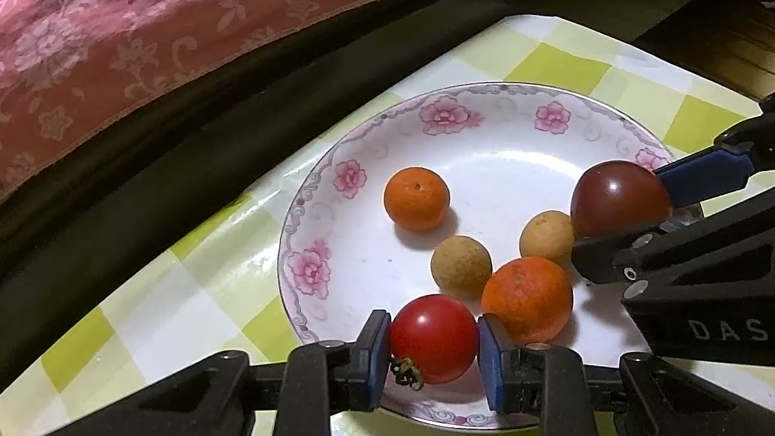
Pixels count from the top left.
Question: What gripper opening do I need for the small orange @ (416, 197)? Give it in cm.
Answer: 3.2 centimetres

Question: In the real world, how wide is the red cherry tomato? Give it in cm.
Answer: 2.9 centimetres

Question: How far apart, point to point, are the plate @ (363, 139) and the small orange @ (416, 197)? Give it in cm.
Answer: 5.4 centimetres

Question: Which is closer to where the photo was taken from, the shiny green-checked tablecloth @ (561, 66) or the red cherry tomato?
Answer: the red cherry tomato

Question: Work out how far the plate is from the camera's viewpoint. Give it in cm.
Answer: 24.4 centimetres

Question: The small orange @ (416, 197) vs the larger orange @ (527, 297), which is nearer the lens?
Answer: the larger orange

